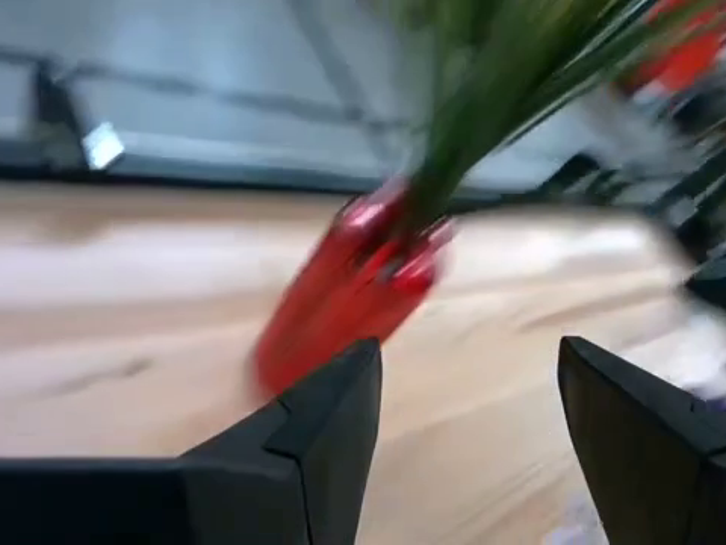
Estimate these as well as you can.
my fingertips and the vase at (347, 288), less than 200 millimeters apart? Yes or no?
yes
